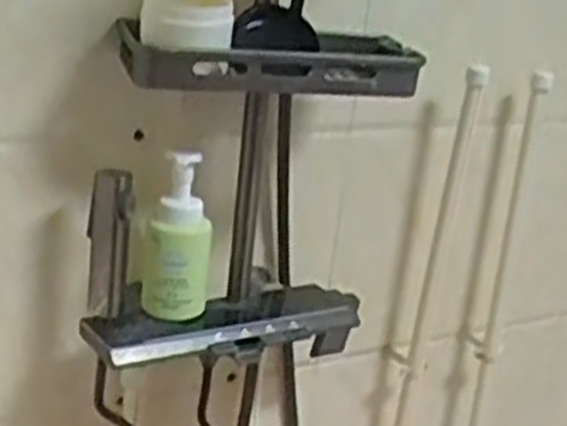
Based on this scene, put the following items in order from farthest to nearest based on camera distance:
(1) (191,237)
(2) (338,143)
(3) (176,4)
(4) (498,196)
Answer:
(4) (498,196) > (2) (338,143) > (1) (191,237) > (3) (176,4)

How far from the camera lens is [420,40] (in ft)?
3.73

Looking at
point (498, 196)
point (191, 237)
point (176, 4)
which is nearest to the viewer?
point (176, 4)

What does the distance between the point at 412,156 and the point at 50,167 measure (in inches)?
18.00

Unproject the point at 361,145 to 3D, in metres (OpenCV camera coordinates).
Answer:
(0.090, -0.079, 1.112)

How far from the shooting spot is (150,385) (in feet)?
3.30

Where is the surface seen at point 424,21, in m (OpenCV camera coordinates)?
(0.165, -0.223, 1.121)

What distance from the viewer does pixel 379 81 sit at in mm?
875

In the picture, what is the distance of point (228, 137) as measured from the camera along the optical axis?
0.94 m

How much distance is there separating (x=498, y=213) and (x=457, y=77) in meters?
0.23

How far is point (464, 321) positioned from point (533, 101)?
30.9cm

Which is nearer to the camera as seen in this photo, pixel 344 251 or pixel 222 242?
pixel 222 242

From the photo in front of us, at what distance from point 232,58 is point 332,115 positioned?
0.26 meters

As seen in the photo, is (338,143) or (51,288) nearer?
(51,288)

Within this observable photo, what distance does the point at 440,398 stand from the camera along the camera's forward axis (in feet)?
4.36

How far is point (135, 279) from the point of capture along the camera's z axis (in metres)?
0.94

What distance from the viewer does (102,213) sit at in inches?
34.07

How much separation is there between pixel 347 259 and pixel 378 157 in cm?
13.7

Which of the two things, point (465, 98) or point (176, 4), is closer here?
point (176, 4)

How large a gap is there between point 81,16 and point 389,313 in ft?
1.89

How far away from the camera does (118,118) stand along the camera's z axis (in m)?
0.92

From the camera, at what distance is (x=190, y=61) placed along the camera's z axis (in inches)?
31.46

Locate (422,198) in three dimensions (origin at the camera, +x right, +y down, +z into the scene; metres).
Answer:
(0.170, -0.017, 1.182)
